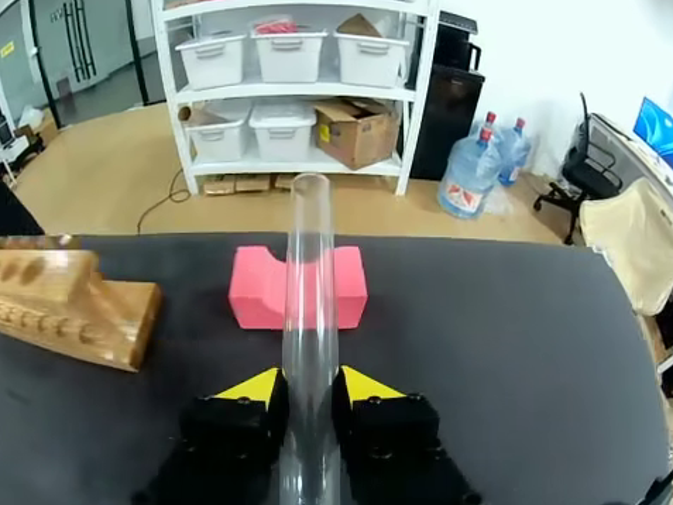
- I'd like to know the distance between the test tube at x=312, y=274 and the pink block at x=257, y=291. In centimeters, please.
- ~6.2 cm
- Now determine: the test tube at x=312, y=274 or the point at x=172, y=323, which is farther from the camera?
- the point at x=172, y=323
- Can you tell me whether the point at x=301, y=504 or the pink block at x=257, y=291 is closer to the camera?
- the point at x=301, y=504
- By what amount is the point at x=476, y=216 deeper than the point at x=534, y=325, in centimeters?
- ~128.0 cm
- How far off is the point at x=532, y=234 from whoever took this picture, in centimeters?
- ~147.2 cm
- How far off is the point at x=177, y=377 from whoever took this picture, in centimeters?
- ~16.1 cm
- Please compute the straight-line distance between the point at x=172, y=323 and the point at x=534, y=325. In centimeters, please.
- ~28.9 cm
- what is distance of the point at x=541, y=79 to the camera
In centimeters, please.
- ~140.0 cm
